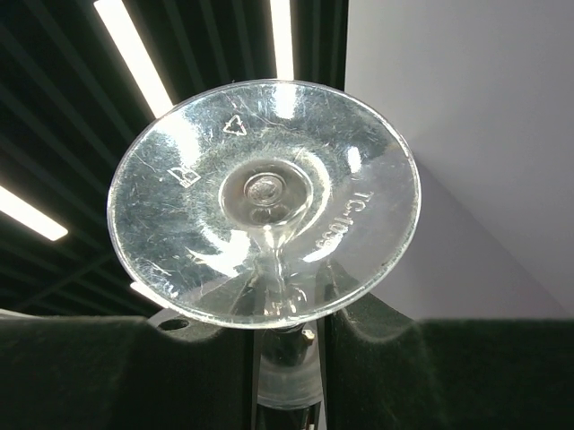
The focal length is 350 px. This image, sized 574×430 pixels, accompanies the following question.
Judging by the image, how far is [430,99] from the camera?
84.5 centimetres

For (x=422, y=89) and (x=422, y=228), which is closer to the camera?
(x=422, y=89)

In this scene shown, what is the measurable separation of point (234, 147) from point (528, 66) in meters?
0.70

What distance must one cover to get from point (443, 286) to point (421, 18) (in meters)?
0.64

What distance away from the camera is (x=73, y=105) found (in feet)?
5.12

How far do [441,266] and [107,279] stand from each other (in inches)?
111.15

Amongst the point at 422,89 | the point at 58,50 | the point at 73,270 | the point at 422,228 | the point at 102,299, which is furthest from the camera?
the point at 102,299

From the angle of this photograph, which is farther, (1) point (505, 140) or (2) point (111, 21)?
(2) point (111, 21)

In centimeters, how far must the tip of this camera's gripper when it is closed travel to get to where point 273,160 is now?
6.4

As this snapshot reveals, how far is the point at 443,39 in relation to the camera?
2.340 feet

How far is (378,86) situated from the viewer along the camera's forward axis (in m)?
1.00

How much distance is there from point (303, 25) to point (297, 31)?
44mm

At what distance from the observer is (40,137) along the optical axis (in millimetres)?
1610

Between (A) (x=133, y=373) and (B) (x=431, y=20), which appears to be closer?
(A) (x=133, y=373)

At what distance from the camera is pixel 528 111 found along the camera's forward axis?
2.112ft

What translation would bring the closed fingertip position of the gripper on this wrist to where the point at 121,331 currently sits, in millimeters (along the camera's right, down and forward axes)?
(-16, -5, -115)

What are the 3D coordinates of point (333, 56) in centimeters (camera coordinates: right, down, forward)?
(23.9, -97.0, 208.4)

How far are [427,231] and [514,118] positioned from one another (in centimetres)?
37.6

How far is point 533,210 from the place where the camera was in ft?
2.51

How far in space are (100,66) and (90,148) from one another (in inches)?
19.30

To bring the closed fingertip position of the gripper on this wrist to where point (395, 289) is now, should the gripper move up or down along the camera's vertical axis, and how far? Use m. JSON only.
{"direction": "down", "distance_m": 0.169}

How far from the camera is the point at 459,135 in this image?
32.69 inches

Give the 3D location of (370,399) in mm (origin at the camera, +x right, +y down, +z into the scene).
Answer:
(11, 25, 49)

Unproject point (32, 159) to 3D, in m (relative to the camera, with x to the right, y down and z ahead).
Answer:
(-1.260, -0.295, 1.683)

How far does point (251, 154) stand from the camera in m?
0.10

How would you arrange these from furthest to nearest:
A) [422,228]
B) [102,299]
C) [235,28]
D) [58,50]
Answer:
[102,299]
[235,28]
[58,50]
[422,228]

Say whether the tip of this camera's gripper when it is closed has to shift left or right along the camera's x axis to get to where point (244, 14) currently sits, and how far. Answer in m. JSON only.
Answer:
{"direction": "left", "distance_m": 0.232}
